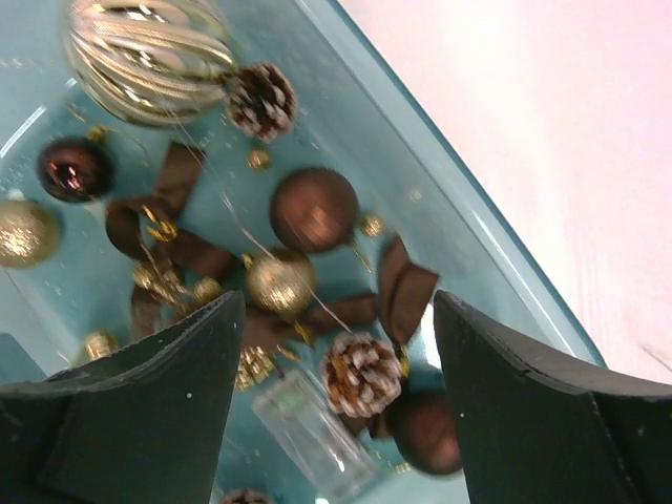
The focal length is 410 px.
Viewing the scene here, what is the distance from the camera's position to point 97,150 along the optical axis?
0.229 meters

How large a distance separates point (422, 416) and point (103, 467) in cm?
18.2

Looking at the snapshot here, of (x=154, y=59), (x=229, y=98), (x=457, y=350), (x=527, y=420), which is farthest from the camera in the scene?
(x=229, y=98)

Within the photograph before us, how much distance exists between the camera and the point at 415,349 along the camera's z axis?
0.839 ft

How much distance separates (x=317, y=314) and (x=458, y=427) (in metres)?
0.122

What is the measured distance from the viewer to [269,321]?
0.725 ft

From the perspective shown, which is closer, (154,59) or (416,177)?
(154,59)

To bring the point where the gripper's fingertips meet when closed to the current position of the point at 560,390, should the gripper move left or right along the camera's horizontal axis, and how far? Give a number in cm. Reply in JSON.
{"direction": "right", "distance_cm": 3.7}

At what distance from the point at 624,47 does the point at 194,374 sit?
31.1cm

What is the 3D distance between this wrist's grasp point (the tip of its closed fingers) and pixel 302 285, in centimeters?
7.7

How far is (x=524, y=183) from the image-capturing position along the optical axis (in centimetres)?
25.7

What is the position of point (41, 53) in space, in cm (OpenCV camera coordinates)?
(-15.9, -10.7, 22.2)

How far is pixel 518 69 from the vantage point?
0.255 m

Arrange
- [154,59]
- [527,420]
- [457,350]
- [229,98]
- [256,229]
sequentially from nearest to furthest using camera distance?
1. [527,420]
2. [457,350]
3. [154,59]
4. [229,98]
5. [256,229]

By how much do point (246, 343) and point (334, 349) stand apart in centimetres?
4.8

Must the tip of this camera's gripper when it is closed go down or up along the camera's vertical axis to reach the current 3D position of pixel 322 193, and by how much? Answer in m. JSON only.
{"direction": "up", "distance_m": 0.046}

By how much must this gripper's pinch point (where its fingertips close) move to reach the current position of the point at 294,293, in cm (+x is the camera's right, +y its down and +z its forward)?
(-2.1, 0.6, 7.3)

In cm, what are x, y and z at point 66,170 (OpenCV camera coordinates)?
(-14.5, -4.3, 22.0)

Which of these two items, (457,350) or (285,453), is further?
(285,453)

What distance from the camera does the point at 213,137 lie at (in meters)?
0.249

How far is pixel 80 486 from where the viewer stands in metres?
0.062

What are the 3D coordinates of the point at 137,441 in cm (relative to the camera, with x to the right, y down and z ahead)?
(-3.6, 3.4, 7.3)

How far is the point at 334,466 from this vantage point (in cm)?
26.1

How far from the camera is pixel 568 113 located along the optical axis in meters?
0.256

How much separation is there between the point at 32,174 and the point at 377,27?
0.229m

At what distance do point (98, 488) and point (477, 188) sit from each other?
0.794 ft
